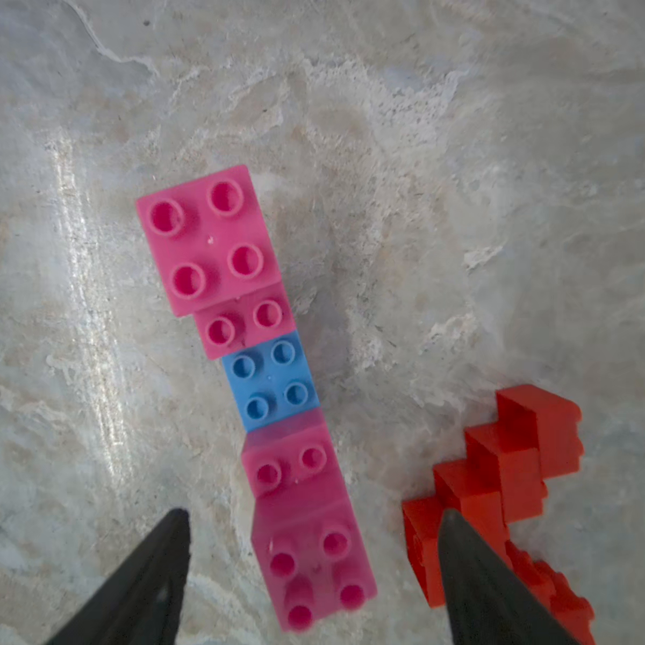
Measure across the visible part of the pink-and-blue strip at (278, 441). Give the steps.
Physical span ≈ 12.5 cm
Opposite edges: (189, 182), (336, 611)
Apparent span = √((336 - 189)² + (611 - 182)²) = 453 px
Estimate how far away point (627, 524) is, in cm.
21.0
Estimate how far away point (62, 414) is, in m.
0.176
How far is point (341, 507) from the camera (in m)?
0.113
